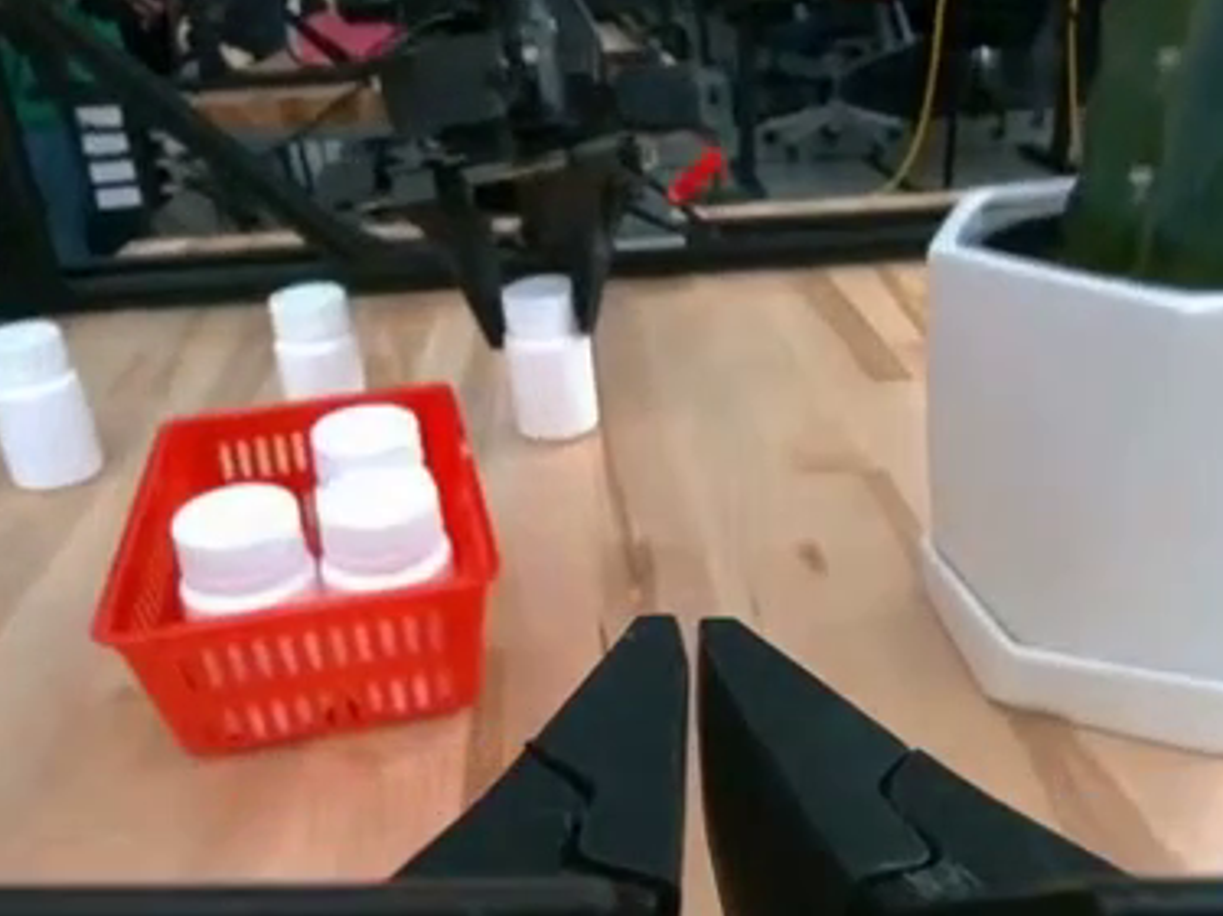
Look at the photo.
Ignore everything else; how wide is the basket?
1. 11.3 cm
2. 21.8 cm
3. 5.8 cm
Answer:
1
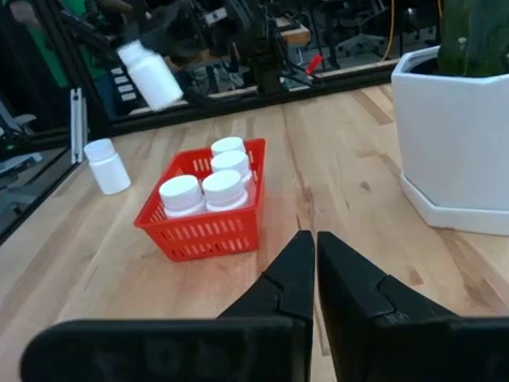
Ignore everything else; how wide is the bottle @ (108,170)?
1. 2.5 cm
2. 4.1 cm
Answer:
2
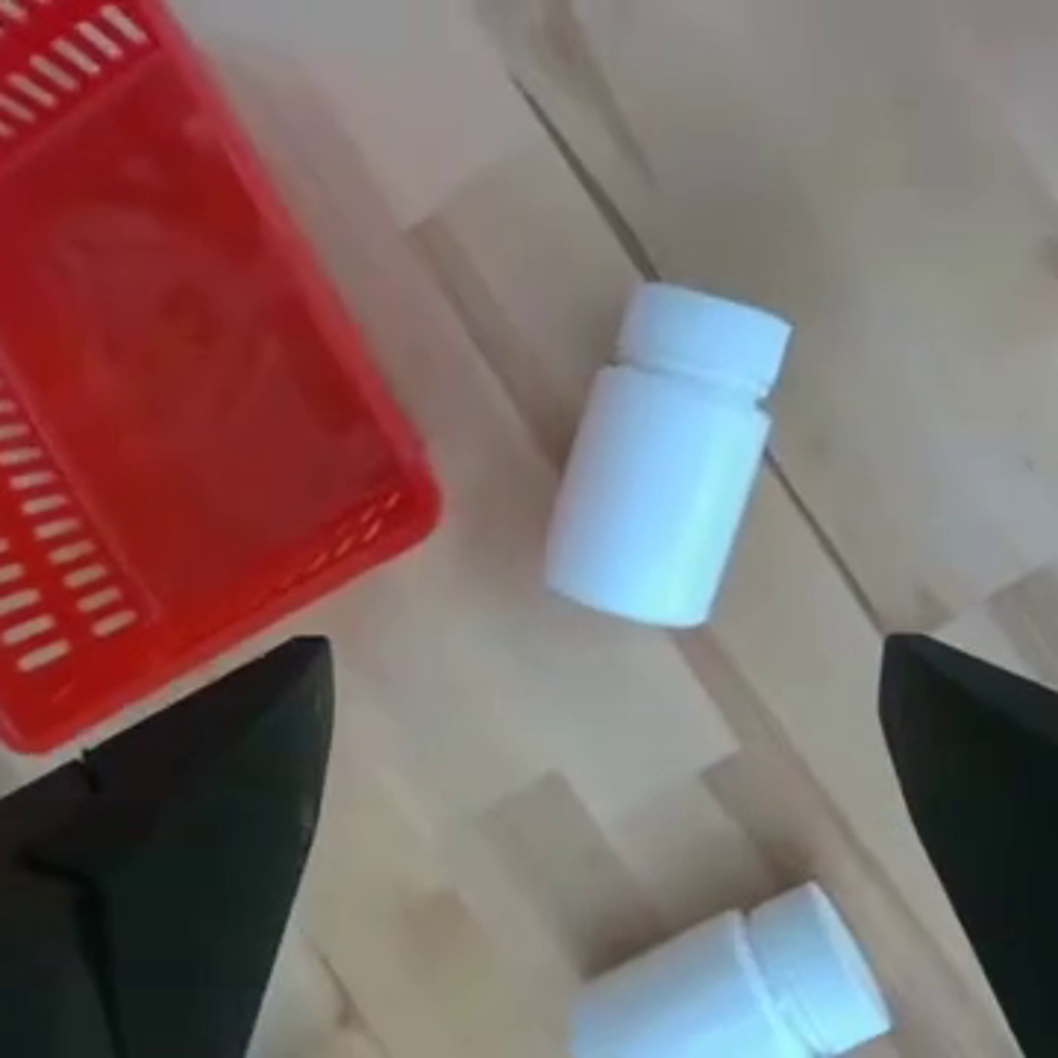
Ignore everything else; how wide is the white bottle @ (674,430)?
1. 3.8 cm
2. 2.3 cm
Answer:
1
